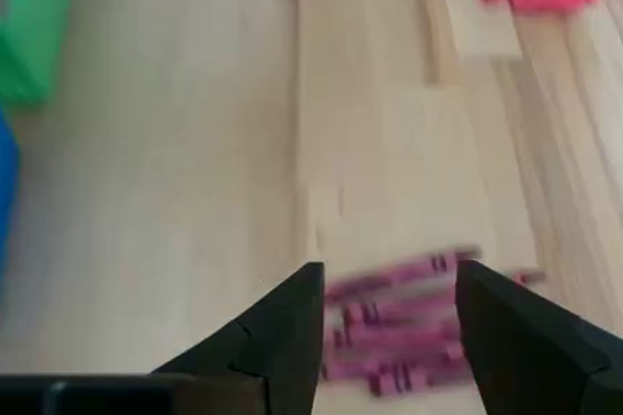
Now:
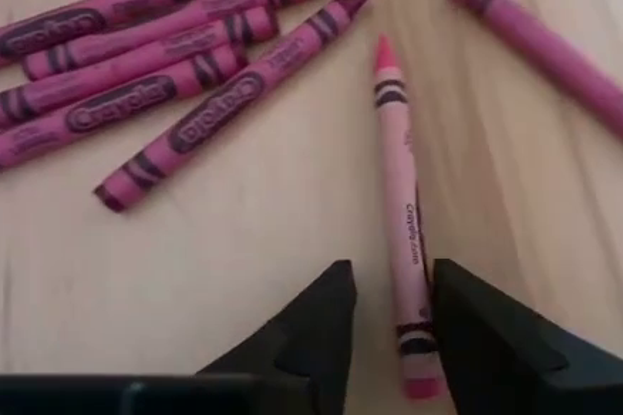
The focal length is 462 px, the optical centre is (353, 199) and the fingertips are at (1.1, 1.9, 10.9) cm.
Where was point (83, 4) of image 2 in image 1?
[382, 275]
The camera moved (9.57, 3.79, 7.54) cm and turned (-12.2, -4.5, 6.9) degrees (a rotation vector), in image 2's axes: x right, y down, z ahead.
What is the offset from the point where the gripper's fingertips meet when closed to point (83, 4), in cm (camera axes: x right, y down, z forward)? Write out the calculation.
In image 1: (382, 275)
Lens distortion: small
With the camera's turn undone = (382, 275) rotated by (12.2, 4.5, -6.9) degrees = (421, 170)
Shift in x = 421 − 83 = 338 px
Pixels from centre = 421 − 353 = 68 px
Depth = (focal length × move right − pixels from centre × move ahead) / shift = (462 × 9.57 − 68 × 7.54) / 338 = (4421.34 − 512.72) / 338 = 3908.62 / 338 = 11.6 cm
Right of the camera = (x − centre x) × depth / focal length = (83 − 353) × 11.6 / 462 = -6.8 cm
Down from the camera = (y − centre y) × depth / focal length = (4 − 199) × 11.6 / 462 = -4.9 cm
Offset = (right, down, depth) − fingertips = (-6.8, -4.9, 11.6) − (1.1, 1.9, 10.9) = (-7.9, -6.8, 0.7) cm
Is that point where the fingertips would close? no
